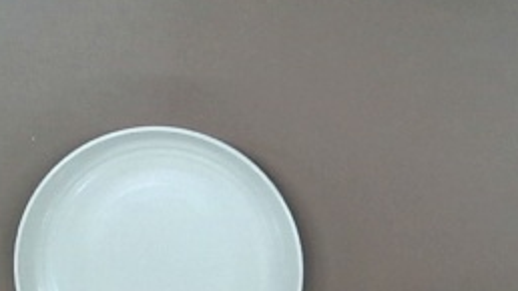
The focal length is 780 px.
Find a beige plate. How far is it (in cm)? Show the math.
Position in the image: (157, 269)
Edges: (15, 268), (304, 268)
Apparent span = 304 - 15 = 289 px
Real span ≈ 20.0 cm
Depth = focal length × real span / apparent span = 780 × 20.0 / 289 = 54.0 cm
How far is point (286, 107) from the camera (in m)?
0.54
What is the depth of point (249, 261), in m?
0.55
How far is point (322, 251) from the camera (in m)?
0.56
